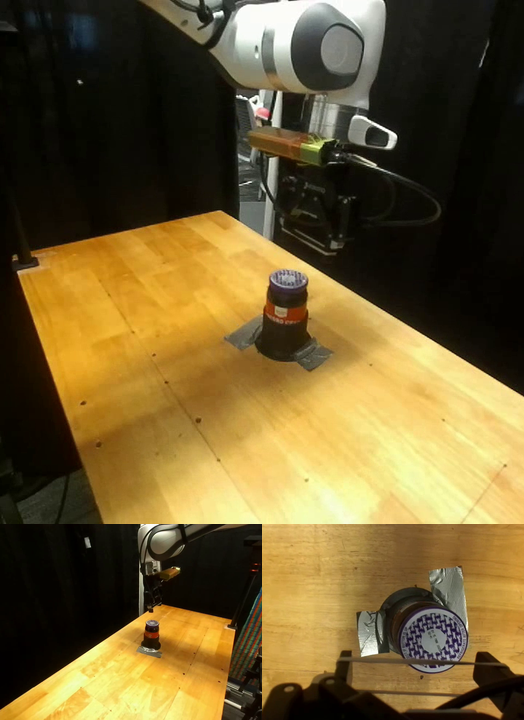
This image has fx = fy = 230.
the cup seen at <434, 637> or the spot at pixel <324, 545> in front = cup seen at <434, 637>
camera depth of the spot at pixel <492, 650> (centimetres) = 36.9
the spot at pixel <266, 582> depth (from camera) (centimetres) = 33.2
